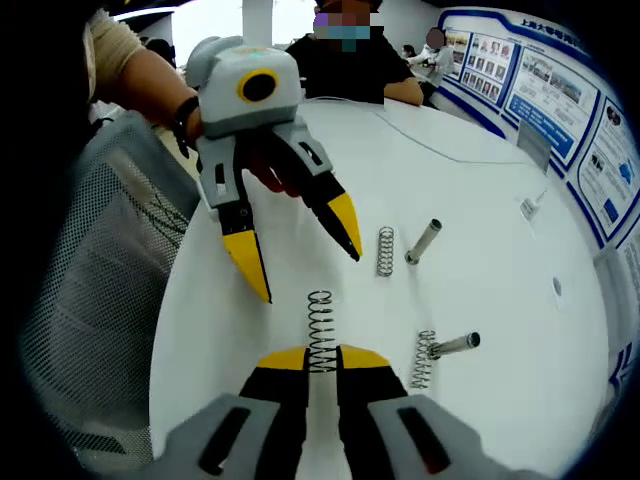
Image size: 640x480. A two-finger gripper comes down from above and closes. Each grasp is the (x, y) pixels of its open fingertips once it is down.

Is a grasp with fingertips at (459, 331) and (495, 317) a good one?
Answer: No

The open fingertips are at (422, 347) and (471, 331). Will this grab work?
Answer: Yes

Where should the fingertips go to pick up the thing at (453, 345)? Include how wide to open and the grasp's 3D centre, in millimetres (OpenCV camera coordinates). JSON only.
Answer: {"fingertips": [[443, 362], [457, 332]], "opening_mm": 30, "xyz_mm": [101, 79, 132]}

